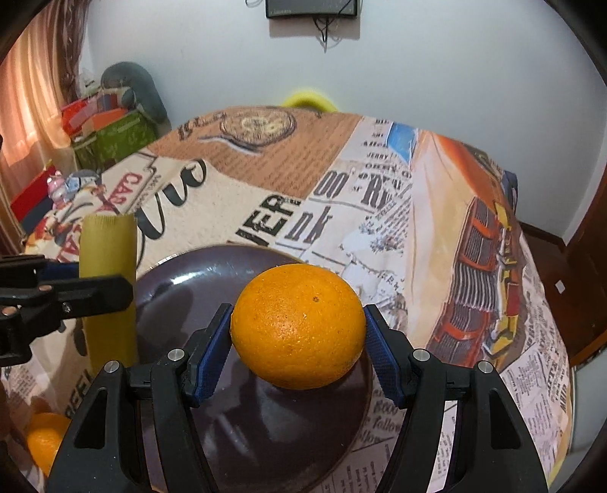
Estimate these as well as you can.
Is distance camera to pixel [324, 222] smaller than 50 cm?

yes

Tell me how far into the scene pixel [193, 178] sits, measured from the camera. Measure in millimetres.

265 mm

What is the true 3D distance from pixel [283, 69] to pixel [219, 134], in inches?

33.8 in

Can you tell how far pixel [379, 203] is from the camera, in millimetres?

240 mm

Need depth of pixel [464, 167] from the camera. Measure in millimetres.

268 mm

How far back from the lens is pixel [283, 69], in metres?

0.862 m

